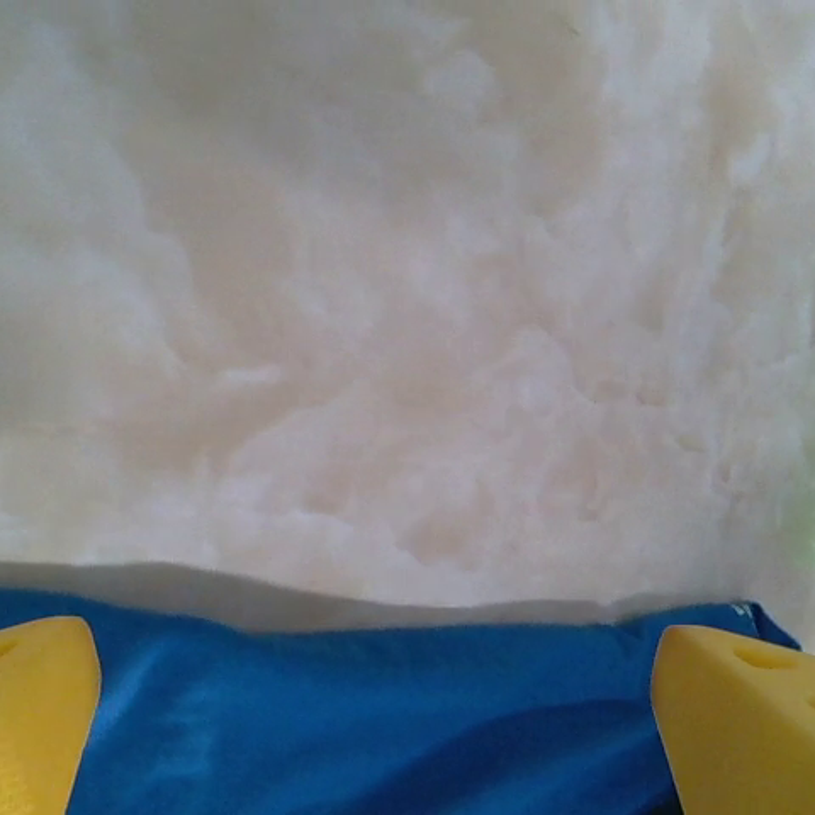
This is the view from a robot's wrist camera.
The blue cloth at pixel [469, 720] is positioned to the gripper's right.
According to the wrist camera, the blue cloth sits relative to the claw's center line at 10.3 cm down.
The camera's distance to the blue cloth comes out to 20.5 cm.
